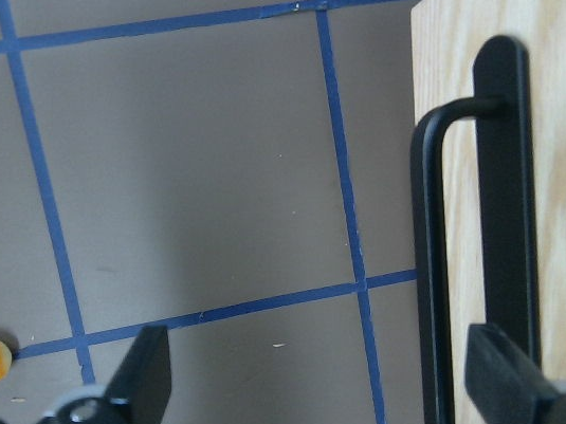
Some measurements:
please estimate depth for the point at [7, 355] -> About 38.5 cm
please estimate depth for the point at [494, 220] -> About 21.9 cm
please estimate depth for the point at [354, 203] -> About 42.2 cm
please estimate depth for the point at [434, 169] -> About 17.6 cm
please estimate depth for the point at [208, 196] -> About 40.5 cm
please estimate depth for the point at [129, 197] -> About 39.7 cm
